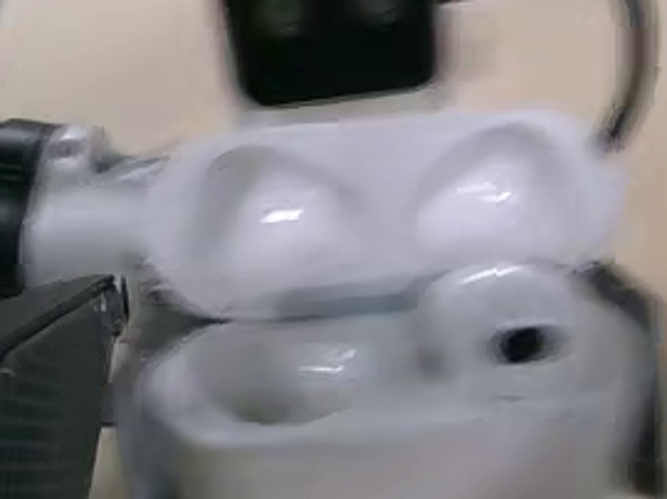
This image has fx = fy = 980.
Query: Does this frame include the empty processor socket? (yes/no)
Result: no
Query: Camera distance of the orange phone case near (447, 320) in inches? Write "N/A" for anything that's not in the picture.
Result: N/A
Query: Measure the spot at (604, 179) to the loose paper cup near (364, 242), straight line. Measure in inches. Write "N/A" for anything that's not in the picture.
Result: N/A
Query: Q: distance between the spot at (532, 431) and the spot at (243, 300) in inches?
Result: 1.4 inches
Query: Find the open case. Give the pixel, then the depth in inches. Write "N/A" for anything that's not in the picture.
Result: (394, 374), 4.2 inches
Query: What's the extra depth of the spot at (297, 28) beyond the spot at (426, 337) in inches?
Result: 2.7 inches
